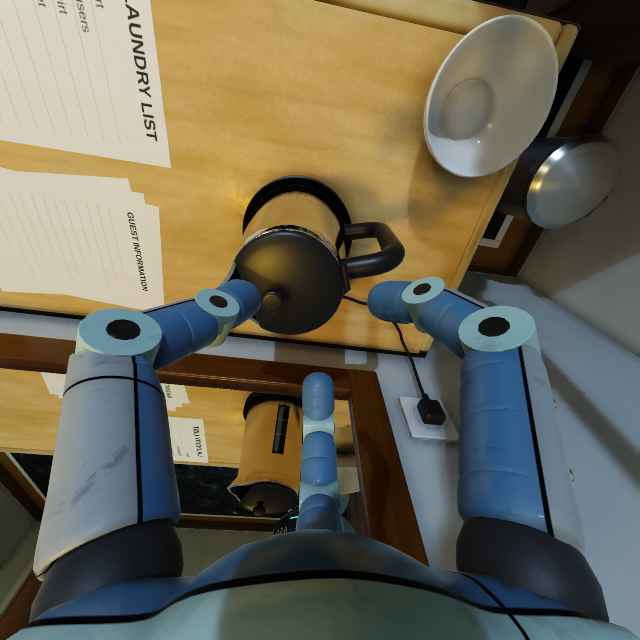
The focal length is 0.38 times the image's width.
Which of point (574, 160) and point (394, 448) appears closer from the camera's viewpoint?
point (394, 448)

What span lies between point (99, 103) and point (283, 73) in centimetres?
25.4

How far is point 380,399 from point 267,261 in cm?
31.5

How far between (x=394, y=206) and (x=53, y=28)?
1.610 ft

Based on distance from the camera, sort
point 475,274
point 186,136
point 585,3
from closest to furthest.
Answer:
point 186,136 < point 585,3 < point 475,274

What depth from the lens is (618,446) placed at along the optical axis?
0.484 metres

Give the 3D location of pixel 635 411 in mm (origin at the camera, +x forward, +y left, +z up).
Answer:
(574, -676, -196)

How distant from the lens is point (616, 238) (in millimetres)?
877

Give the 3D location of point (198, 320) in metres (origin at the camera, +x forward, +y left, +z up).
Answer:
(0.087, 0.039, 0.000)

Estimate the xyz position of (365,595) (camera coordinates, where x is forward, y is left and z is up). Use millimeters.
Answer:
(22, -4, -22)

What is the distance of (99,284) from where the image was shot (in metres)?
0.506

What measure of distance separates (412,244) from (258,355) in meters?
0.361

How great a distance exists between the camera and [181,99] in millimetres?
364

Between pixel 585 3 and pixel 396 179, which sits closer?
pixel 396 179

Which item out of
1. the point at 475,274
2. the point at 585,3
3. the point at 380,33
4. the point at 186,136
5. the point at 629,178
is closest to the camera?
the point at 380,33

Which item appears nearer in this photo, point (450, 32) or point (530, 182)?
point (450, 32)

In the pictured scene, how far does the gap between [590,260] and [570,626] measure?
1.328 m

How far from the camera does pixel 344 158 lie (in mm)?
403

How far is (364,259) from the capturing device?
0.914 ft

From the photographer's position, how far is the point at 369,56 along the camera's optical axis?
34.3cm

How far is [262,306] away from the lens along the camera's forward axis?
261 mm

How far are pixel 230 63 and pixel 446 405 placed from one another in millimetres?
626

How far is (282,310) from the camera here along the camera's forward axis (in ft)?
0.934
